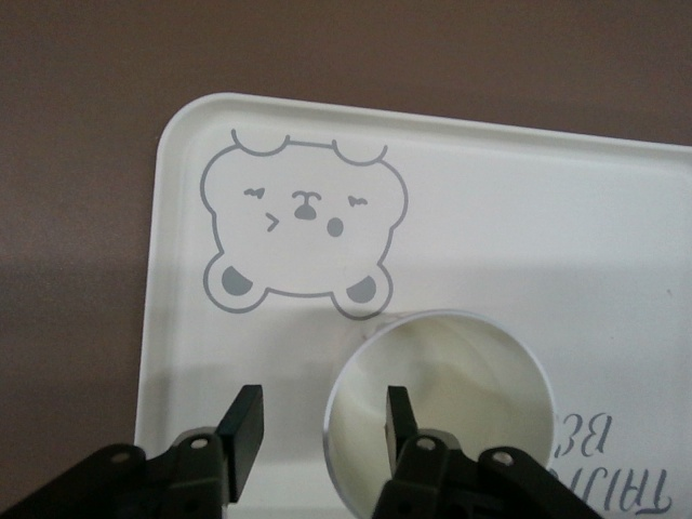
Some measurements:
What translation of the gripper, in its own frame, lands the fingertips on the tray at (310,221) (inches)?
0.4 in to the left, 3.1 in up and 2.1 in forward.
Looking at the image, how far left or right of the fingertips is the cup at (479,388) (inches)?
2.8 in to the right.
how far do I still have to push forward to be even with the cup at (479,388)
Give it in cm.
Approximately 3.2 cm.
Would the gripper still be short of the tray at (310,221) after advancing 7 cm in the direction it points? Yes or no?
No.
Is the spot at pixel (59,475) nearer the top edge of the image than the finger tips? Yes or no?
No.
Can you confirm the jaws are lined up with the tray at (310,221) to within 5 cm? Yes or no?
No.
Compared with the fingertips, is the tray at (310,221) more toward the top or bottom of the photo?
Top.
